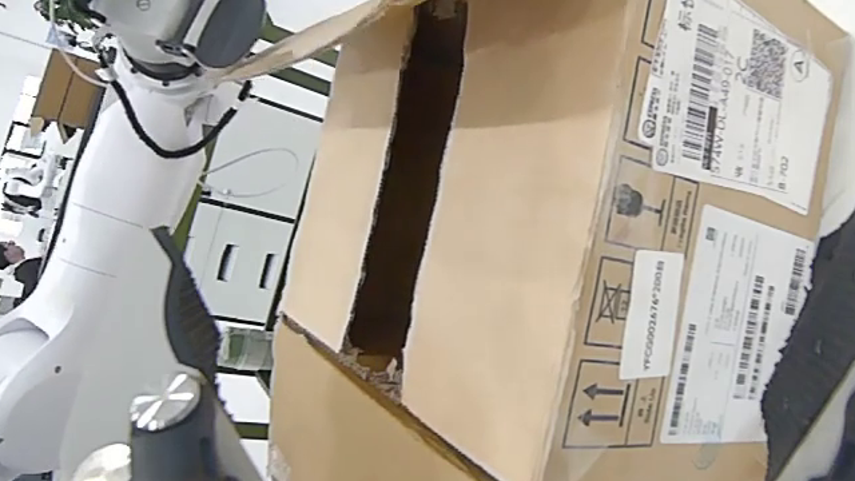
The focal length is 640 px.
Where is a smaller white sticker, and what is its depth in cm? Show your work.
Location: (652, 309)
Edges: (644, 377), (659, 252)
Span in pixels = √((659 − 644)² + (377 − 252)²) = 126 px
Real span ≈ 4.9 cm
Distance = focal length × real span / span in pixels = 640 × 4.9 / 126 = 24.9 cm
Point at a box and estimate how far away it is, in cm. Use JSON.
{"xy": [557, 235], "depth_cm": 23.7}
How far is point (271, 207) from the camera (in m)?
1.99
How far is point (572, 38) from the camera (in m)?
0.25
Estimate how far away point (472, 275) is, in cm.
26.6
